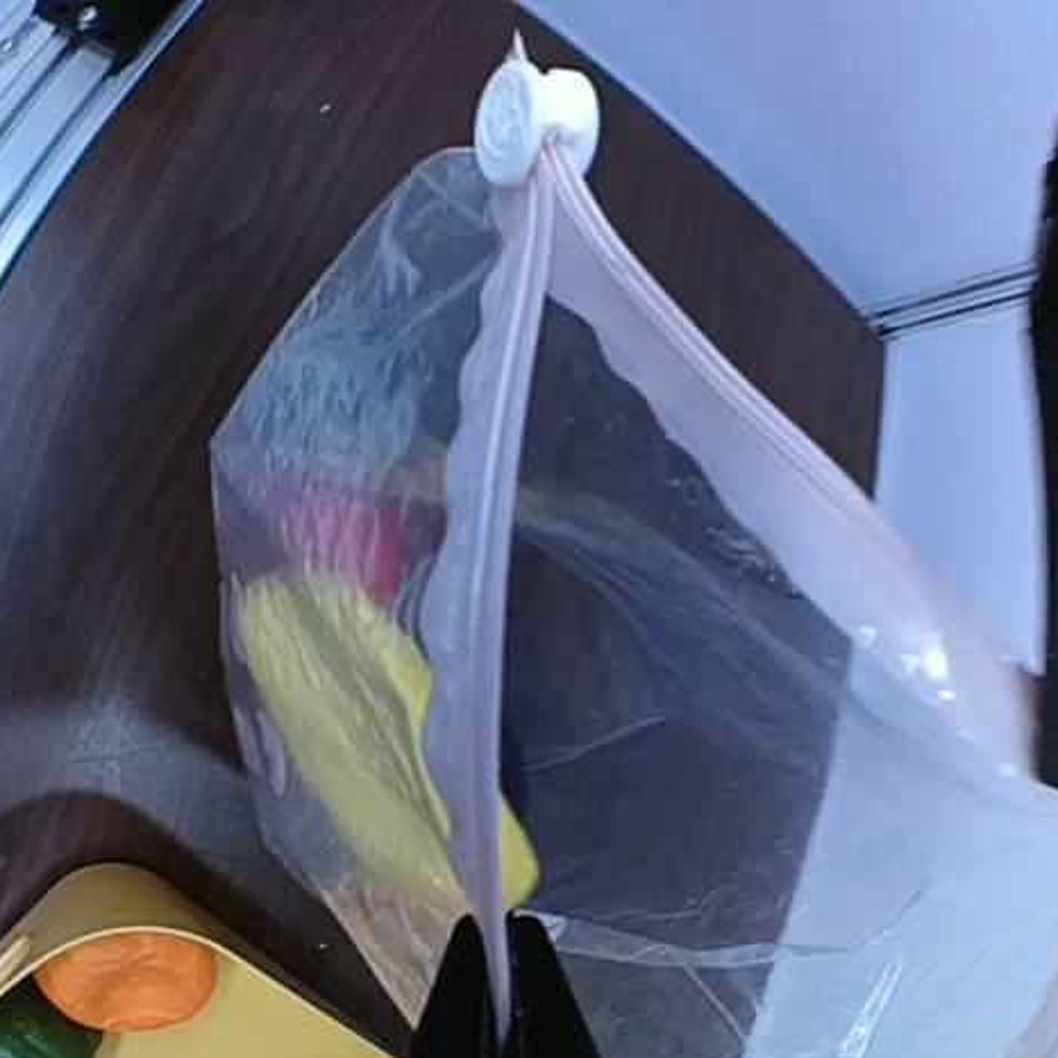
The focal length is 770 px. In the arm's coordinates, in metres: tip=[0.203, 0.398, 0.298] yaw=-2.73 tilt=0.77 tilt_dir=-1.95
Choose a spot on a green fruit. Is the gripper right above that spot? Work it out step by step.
Green fruit: at (21, 1045)
Where the gripper would land: (154, 710)
Offset right in the picture ≈ -0.082 m
Offset up in the picture ≈ -0.137 m
Picture right, in the arm's axes = (cos(yaw), sin(yaw)) = (cos(-2.73), sin(-2.73)) = (-0.916, -0.400)
Picture up, in the arm's axes = (-sin(yaw), cos(yaw)) = (0.400, -0.916)
Move = offset right × picture right + offset up × picture up = -0.082 × (-0.916, -0.400) + (-0.137) × (0.400, -0.916) = (0.020, 0.158) m
Goal = tip + move = (0.203, 0.398) + (0.020, 0.158) = (0.223, 0.556) m
Distance to move = √(0.020² + 0.158²) = 0.159 m
Lined up (within 0.02 m)? 0.159 ≥ 0.02, so no
